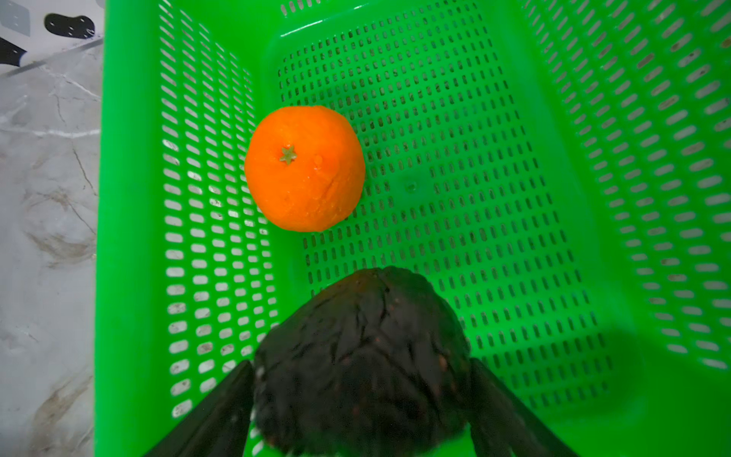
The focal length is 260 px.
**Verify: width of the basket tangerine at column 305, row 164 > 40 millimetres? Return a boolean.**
true

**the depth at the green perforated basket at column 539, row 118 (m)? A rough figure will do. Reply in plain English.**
The green perforated basket at column 539, row 118 sits 0.17 metres from the camera.

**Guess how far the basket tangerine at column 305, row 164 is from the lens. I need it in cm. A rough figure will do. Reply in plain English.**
The distance from the camera to the basket tangerine at column 305, row 164 is 14 centimetres.

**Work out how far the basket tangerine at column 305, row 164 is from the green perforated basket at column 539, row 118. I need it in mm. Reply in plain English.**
The vector from the basket tangerine at column 305, row 164 to the green perforated basket at column 539, row 118 has a length of 159 millimetres.

